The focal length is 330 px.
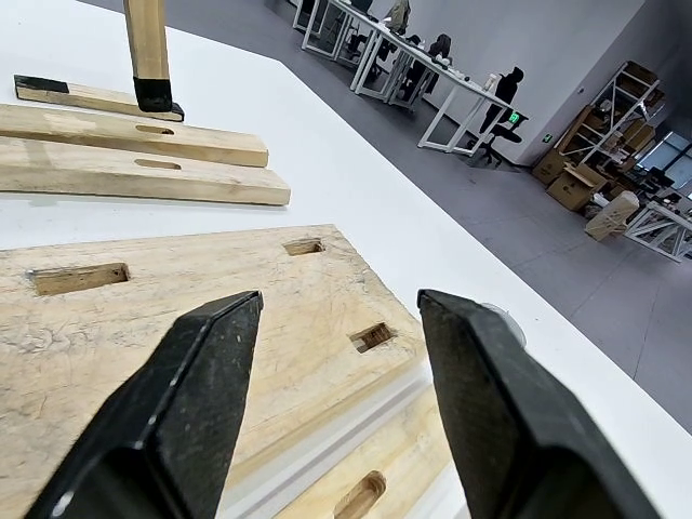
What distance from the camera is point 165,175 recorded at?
0.827 ft

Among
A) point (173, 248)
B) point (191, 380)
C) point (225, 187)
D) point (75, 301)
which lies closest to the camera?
point (191, 380)

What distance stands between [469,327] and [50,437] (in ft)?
0.48

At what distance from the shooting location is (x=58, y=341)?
13.8 cm

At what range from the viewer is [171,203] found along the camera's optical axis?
263 millimetres

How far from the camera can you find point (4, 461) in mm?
105

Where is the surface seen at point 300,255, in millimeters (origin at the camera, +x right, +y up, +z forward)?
(-32, 18, 242)

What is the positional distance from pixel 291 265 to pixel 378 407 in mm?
109

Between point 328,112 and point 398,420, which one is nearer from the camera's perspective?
point 398,420

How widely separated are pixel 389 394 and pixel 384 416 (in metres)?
0.02

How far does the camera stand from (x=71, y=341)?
0.459ft

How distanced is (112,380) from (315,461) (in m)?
0.10

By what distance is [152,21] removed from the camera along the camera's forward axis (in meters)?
0.23

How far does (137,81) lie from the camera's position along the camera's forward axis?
25.9 cm

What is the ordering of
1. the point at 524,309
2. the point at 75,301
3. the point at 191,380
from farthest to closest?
1. the point at 524,309
2. the point at 75,301
3. the point at 191,380

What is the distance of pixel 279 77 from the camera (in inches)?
24.39

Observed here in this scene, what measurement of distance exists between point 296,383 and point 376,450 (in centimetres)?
5.3

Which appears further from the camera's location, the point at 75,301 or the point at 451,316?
the point at 75,301

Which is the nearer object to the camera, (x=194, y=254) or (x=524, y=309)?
(x=194, y=254)

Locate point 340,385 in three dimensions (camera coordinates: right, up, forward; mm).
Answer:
(-2, -57, 176)

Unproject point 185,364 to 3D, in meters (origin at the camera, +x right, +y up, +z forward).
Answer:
(-0.029, -0.016, 0.061)

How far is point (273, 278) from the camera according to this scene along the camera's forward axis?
0.703 ft

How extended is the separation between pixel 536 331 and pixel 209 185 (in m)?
0.36
